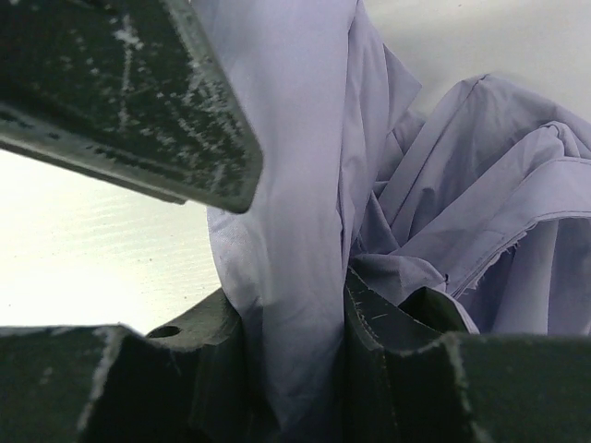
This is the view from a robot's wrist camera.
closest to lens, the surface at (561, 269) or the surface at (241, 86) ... the surface at (241, 86)
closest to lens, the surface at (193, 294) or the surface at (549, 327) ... the surface at (549, 327)
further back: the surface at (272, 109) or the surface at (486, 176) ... the surface at (486, 176)
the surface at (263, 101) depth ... 3.5in
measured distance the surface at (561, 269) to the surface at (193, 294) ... 6.5in
